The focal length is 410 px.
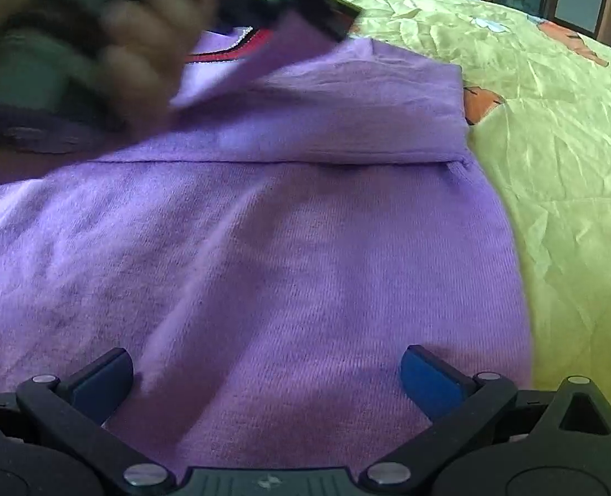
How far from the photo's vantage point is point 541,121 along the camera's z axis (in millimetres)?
285

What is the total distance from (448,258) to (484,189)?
5.6 cm

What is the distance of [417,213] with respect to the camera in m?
0.200

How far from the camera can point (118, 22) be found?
0.289 feet

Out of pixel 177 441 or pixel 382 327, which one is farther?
pixel 382 327

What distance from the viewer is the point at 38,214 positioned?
0.645ft

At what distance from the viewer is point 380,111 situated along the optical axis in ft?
0.852

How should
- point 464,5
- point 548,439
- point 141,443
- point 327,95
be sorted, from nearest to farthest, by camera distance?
1. point 548,439
2. point 141,443
3. point 327,95
4. point 464,5

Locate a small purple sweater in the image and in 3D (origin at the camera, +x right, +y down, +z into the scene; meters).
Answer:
[250,239], at (-0.024, -0.004, 0.184)

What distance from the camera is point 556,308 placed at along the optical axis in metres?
0.164

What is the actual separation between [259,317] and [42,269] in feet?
0.360

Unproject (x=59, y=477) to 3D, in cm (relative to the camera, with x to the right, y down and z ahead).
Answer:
(-3.5, 3.4, 4.6)

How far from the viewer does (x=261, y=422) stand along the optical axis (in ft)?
0.425

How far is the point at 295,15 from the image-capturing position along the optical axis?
18.6cm

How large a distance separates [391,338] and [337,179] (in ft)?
0.317

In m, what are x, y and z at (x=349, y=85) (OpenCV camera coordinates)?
(0.034, -0.120, 0.290)

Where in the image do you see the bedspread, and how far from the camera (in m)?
(606, 150), 0.265 m

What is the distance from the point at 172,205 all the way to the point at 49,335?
8.9 cm

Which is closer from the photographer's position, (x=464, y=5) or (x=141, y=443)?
(x=141, y=443)
